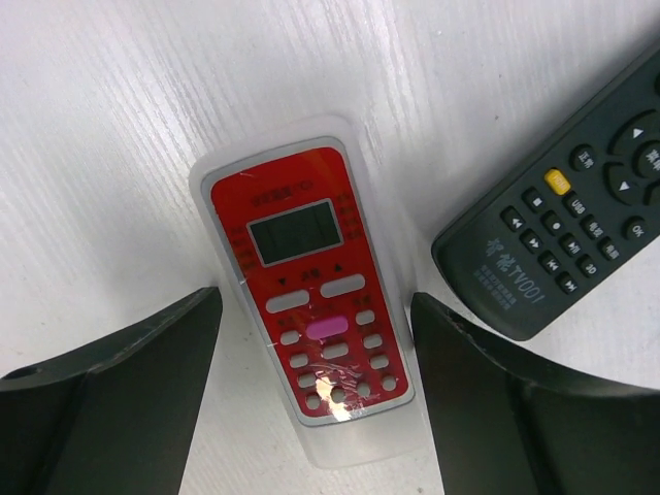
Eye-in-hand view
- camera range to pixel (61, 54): 12.1 cm
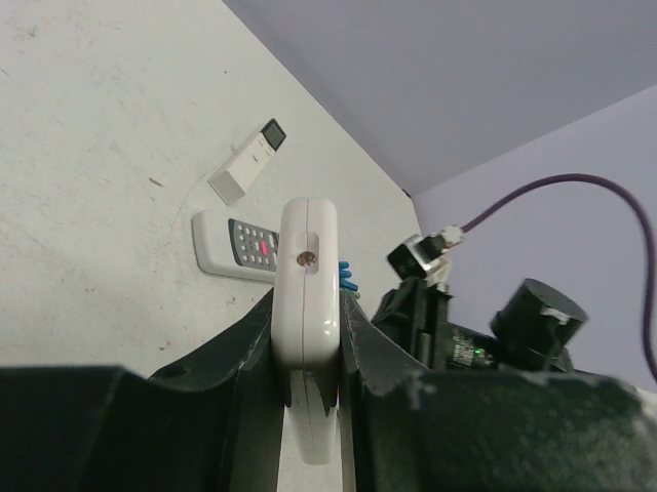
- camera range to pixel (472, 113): 81.8 cm
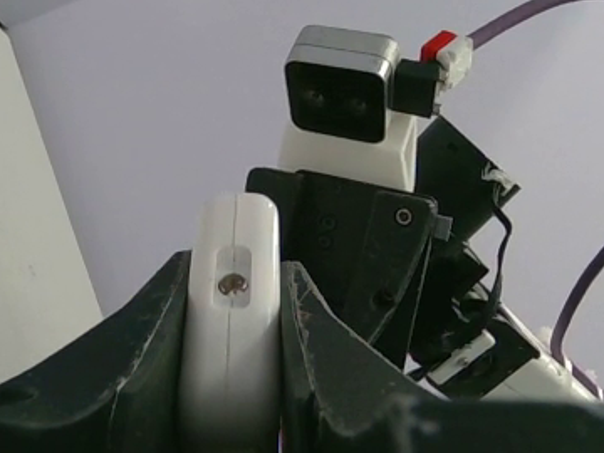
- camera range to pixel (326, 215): 26.9 cm
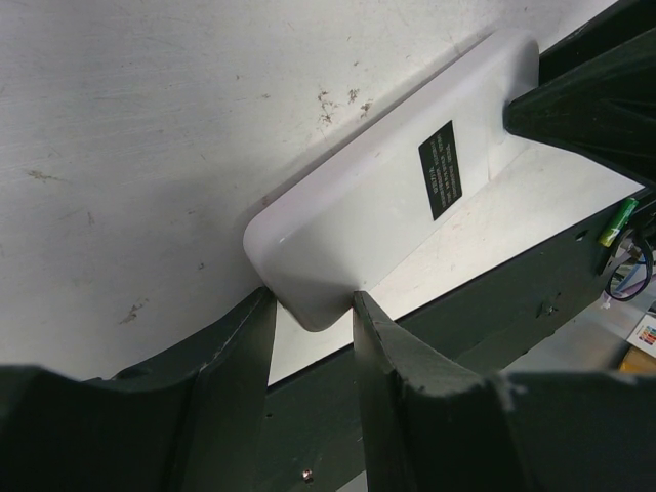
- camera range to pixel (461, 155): 14.8 cm
